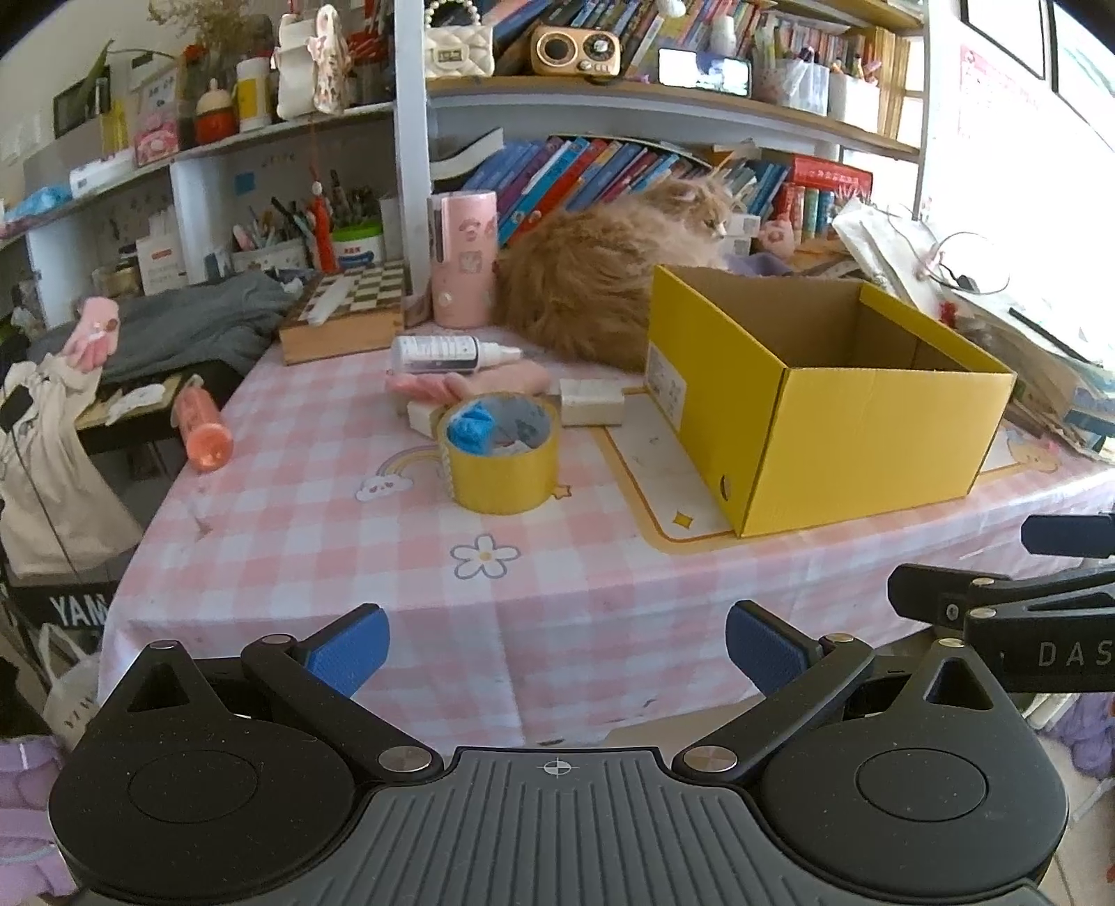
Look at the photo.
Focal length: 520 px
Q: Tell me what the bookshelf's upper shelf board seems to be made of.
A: It seems to be made of wood.
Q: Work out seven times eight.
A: Seven times eight is 56.
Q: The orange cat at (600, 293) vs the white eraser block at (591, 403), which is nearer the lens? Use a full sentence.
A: Comparing how far the orange cat at (600, 293) and the white eraser block at (591, 403) are from the camera, the nearer is the white eraser block.
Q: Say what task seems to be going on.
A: A gripper seems to be about to handle or tidy the items on a table, though it isn't holding anything yet.
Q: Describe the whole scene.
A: A table with a pink and white checked cover holds an open yellow box, a roll of tape, a bottle and other small items, and a fluffy ginger cat rests near the back. Behind it are shelves crowded with books, stationery and ornaments. The two open jaws of a black gripper with blue pads fill the bottom of the view.
